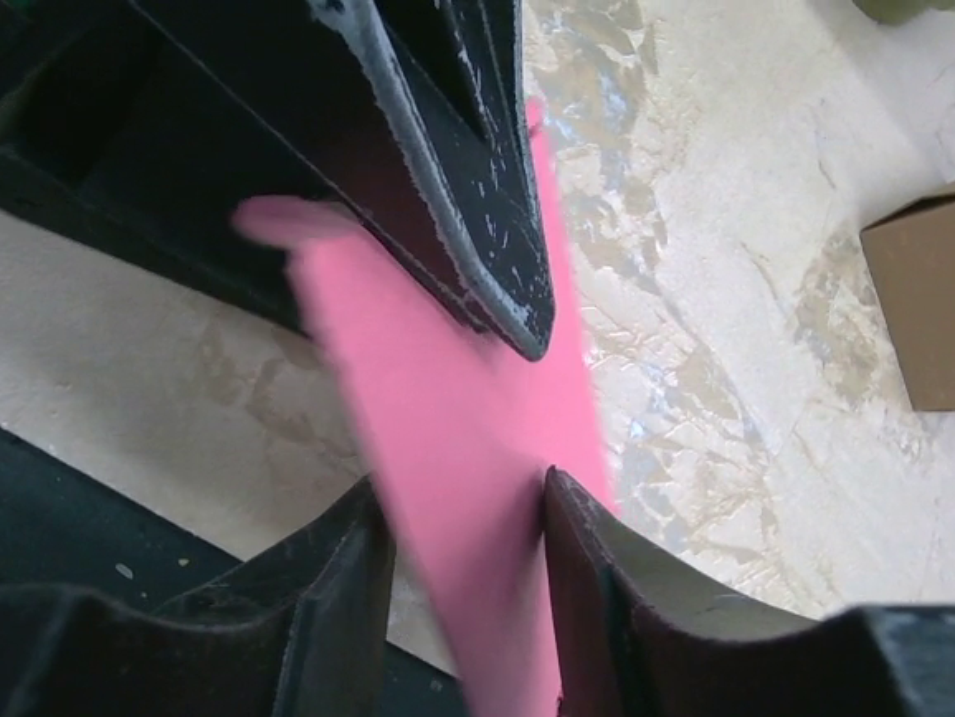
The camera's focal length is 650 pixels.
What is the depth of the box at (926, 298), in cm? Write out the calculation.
Physical span ≈ 11.6 cm
Edges: (926, 197), (926, 408)
Span in the image = 408 − 197 = 211 px
Distance from the camera = focal length × physical span ÷ span in the image = 650 × 11.6 ÷ 211 = 35.7 cm
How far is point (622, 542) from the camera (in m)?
0.098
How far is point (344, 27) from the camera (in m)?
0.063
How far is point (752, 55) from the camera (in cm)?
32.6
